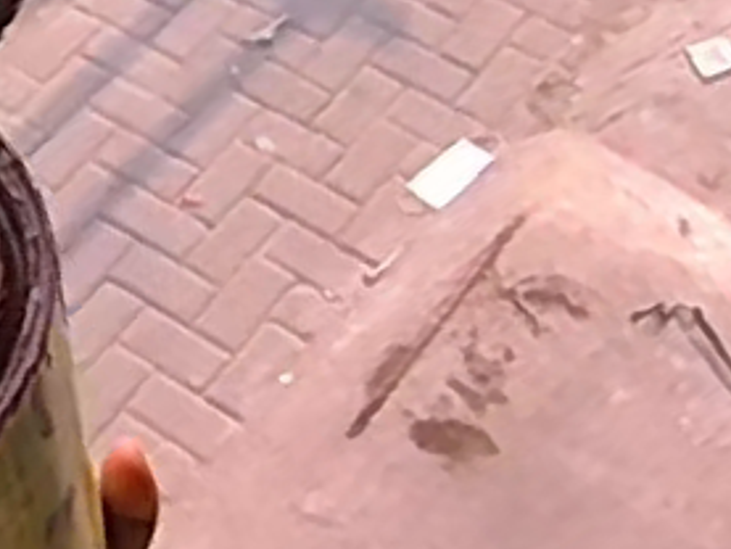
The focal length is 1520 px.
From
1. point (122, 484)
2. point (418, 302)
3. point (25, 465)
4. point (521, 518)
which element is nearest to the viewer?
point (25, 465)

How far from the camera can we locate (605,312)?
2756 mm

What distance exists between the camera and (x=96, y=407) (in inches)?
106.86

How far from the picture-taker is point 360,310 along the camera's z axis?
283.1 centimetres

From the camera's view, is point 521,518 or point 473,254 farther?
point 473,254

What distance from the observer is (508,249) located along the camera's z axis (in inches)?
111.52

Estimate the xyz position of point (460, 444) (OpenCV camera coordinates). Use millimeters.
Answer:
(162, 293, 2607)

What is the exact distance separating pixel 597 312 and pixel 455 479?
16.75 inches

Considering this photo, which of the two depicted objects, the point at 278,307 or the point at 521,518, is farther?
the point at 278,307

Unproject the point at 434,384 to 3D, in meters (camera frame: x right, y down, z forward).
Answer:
(0.119, 0.193, 2.676)

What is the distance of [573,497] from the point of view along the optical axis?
8.374ft

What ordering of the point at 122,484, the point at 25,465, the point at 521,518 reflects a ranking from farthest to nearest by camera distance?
the point at 521,518
the point at 122,484
the point at 25,465

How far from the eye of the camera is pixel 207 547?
2507 mm

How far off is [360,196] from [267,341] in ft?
1.25

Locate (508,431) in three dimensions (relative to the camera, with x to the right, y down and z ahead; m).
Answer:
(0.243, 0.271, 2.618)

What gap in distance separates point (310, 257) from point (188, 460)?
488 millimetres

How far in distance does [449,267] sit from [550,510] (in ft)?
1.72

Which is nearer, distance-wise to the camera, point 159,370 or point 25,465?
point 25,465

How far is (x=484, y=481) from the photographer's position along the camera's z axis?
2562 mm

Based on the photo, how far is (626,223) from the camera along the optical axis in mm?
2881

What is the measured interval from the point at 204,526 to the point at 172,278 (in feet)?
1.81

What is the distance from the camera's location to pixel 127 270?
2.90m

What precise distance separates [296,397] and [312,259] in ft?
1.06
